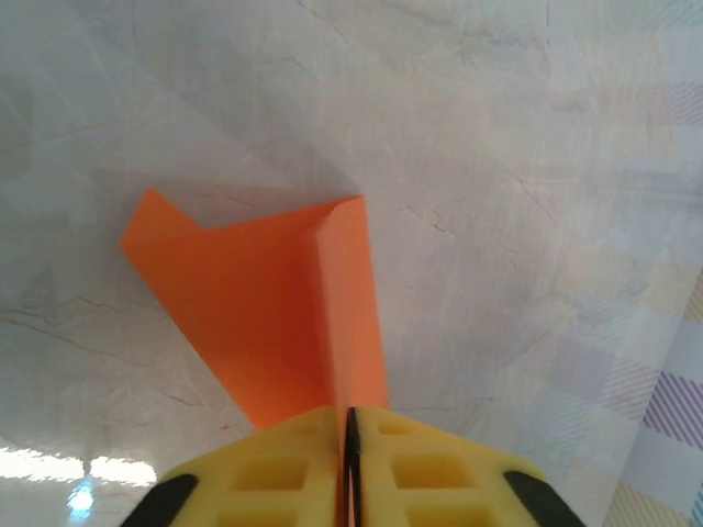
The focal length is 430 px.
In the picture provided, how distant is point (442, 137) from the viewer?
0.168 m

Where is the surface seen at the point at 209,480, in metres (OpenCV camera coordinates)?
(-0.019, 0.031, 0.061)

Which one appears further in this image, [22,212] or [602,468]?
[602,468]

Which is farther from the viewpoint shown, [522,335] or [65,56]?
[522,335]

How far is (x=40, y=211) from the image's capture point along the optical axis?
88mm

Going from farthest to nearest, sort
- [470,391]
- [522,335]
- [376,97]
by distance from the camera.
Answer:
[522,335], [470,391], [376,97]

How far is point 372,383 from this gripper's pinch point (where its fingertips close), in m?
0.078

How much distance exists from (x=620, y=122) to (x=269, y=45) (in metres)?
0.272

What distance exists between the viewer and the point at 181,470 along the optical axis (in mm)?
64

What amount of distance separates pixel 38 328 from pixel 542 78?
224 millimetres

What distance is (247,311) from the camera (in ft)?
0.411

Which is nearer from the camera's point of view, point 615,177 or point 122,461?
point 122,461

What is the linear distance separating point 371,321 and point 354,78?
8.5cm

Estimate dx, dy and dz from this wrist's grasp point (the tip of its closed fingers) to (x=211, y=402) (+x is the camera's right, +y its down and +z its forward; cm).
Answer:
(-4.0, 0.5, 3.4)

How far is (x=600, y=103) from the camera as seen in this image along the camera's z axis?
258 millimetres

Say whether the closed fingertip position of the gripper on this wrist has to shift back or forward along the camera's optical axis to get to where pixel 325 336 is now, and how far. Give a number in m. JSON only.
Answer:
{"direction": "forward", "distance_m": 0.046}

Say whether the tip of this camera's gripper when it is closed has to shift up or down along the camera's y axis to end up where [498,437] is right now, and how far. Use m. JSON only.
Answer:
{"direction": "down", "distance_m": 0.075}

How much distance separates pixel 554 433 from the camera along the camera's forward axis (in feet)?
1.133

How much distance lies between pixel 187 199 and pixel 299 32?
0.182ft

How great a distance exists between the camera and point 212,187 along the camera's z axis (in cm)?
11.1

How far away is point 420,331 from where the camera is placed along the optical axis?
0.616ft

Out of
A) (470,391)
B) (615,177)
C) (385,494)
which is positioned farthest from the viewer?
(615,177)

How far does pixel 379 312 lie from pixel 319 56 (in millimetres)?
92

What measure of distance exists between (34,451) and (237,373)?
0.051 m

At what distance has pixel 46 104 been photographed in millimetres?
85

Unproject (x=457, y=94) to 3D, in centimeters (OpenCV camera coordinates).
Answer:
(4.4, -6.7, 16.8)

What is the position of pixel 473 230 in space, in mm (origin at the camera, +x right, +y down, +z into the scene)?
(59, -16, 198)
